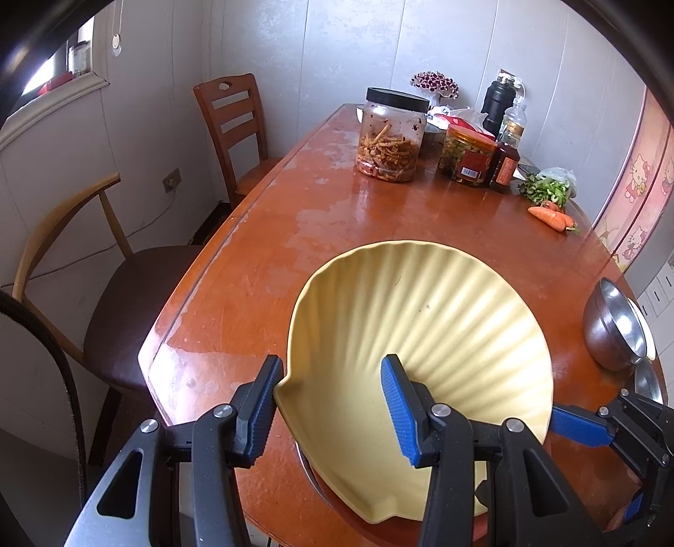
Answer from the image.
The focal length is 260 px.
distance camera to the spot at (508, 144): 35 centimetres.
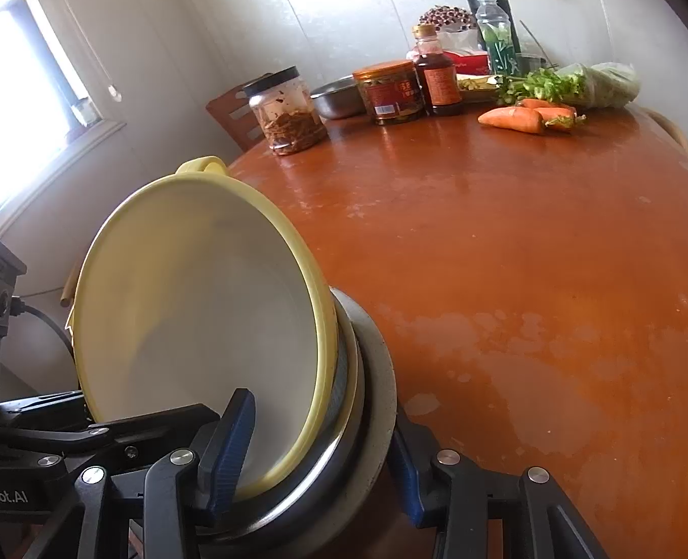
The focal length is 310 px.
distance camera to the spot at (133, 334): 11 centimetres.
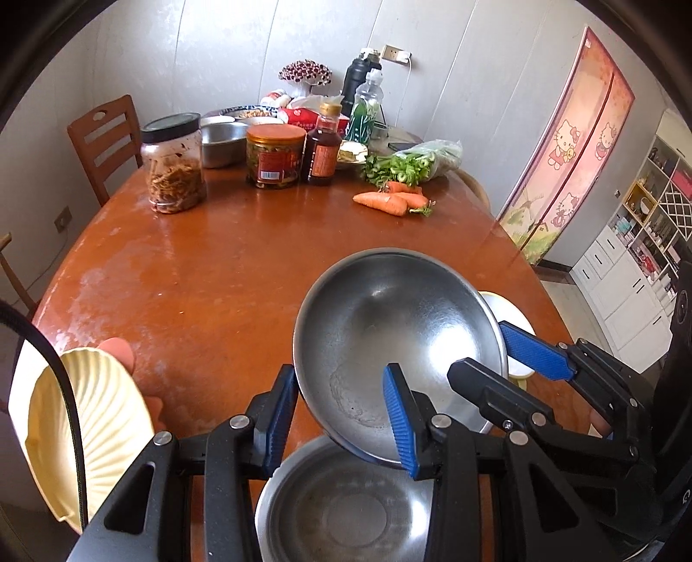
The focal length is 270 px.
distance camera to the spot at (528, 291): 40 centimetres.
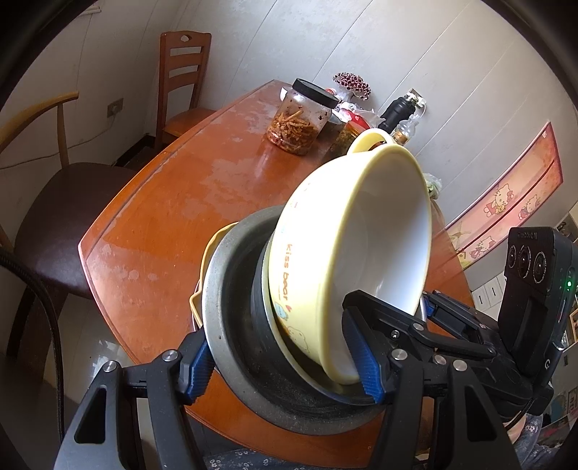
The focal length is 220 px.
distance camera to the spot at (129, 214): 19 centimetres.
